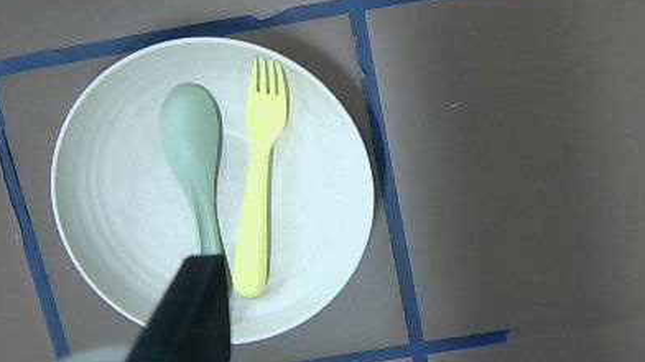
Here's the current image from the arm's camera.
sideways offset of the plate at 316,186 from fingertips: Left: 74 mm.
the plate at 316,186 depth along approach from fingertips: 323 mm.
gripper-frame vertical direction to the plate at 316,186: Down.
